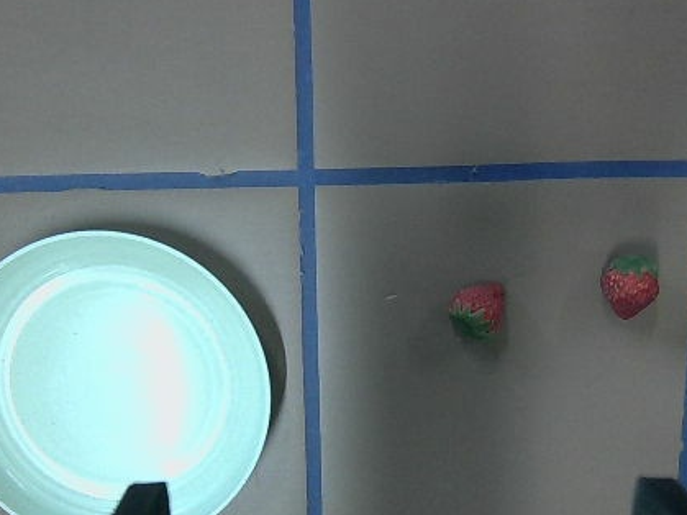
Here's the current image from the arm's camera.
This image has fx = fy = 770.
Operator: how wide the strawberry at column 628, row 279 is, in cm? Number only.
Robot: 3.1
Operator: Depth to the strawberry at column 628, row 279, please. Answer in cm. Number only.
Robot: 43.7
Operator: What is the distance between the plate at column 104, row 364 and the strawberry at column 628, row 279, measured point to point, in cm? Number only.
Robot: 31.6
